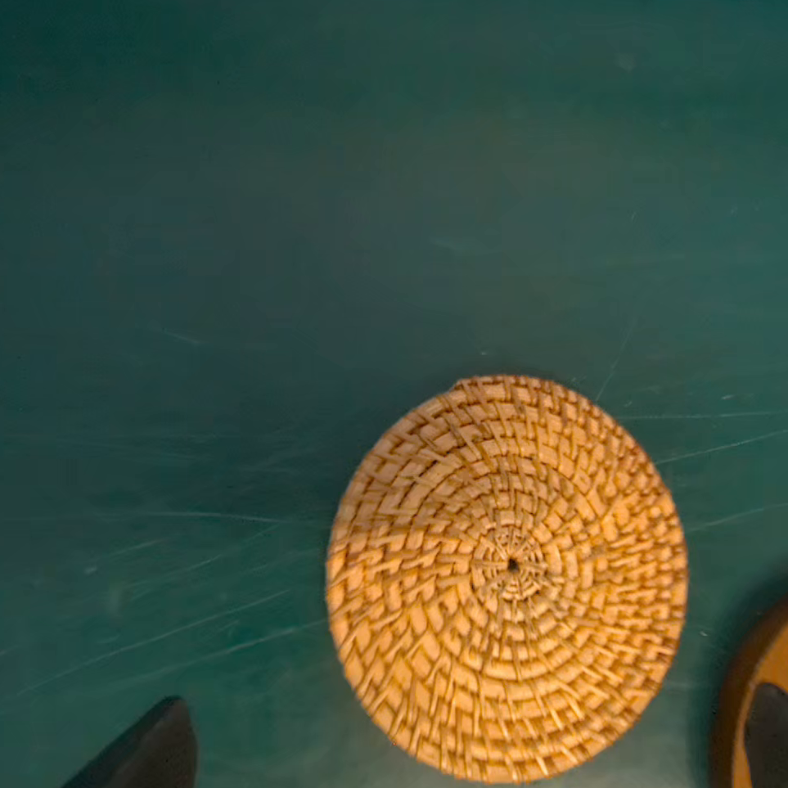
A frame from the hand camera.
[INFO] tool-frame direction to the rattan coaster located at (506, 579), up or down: Down.
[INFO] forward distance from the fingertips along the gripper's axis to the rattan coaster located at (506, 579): 5.8 centimeters.
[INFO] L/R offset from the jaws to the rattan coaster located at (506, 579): 1.3 centimeters right.
